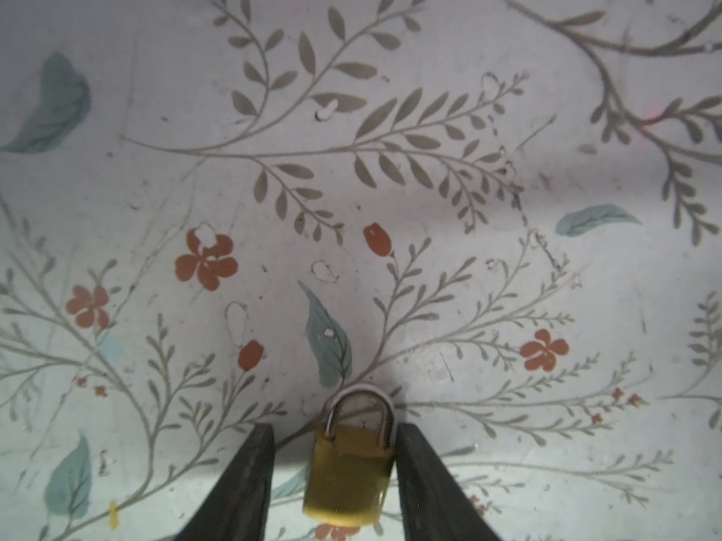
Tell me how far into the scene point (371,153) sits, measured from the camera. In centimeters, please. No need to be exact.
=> ~8 centimeters.
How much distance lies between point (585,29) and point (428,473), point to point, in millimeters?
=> ~109 millimeters.
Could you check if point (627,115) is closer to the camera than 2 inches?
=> No.
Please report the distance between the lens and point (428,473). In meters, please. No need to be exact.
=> ~0.07 meters.
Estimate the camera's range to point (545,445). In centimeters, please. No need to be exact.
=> ~11 centimeters.
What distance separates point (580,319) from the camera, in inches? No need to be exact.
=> ~4 inches.
